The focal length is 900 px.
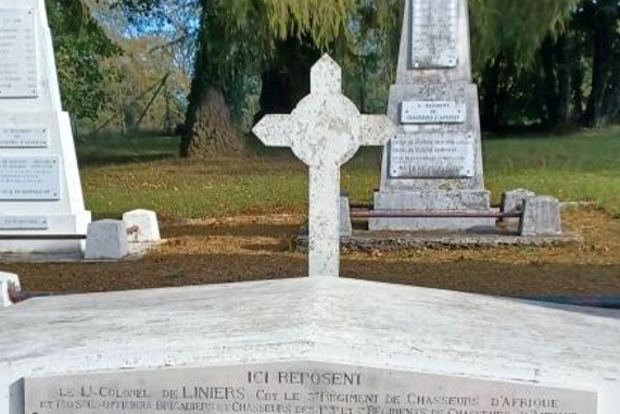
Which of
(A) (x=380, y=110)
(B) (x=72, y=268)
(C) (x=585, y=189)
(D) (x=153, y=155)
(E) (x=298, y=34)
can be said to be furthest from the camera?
(A) (x=380, y=110)

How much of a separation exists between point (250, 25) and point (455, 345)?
15.3 metres

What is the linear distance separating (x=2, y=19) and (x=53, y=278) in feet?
11.0

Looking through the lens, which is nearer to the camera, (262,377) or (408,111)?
(262,377)

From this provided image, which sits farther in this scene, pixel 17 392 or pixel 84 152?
pixel 84 152

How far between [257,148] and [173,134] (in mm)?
14457

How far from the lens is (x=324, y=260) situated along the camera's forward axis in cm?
471

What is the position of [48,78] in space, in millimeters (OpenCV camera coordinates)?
(-2939, -1439, 9971)

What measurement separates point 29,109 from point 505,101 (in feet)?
100

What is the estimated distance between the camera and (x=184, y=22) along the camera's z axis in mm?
20890

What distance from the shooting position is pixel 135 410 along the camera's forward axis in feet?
9.23

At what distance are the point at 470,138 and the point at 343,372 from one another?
8149mm

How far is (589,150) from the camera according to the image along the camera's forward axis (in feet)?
78.2

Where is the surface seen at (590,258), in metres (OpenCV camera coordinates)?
(2.71, 0.49, 8.77)

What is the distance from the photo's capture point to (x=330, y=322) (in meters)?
3.04

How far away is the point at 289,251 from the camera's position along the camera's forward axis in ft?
30.4

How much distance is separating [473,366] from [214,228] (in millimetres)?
8784

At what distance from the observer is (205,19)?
1868 cm

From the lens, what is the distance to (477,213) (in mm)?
9622

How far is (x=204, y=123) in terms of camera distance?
849 inches

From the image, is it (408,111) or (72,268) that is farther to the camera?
(408,111)

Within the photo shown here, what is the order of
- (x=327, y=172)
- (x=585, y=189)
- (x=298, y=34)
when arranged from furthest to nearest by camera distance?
1. (x=298, y=34)
2. (x=585, y=189)
3. (x=327, y=172)

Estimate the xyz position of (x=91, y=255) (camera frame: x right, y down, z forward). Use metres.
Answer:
(-2.31, 0.52, 9.44)
